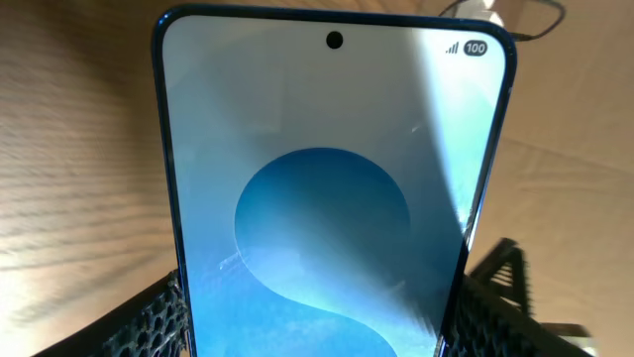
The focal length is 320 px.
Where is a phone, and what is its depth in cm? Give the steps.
Pixel: (331, 109)
Endpoints: (168, 179), (484, 191)
Size in pixels = √((484 - 168)² + (191 - 179)²) = 316 px
Physical size ≈ 7.5 cm
Depth = focal length · physical size / size in pixels = 320 · 7.5 / 316 = 7.6 cm
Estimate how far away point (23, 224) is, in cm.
13.9
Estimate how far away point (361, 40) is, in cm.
6.5
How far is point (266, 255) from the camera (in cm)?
8.3
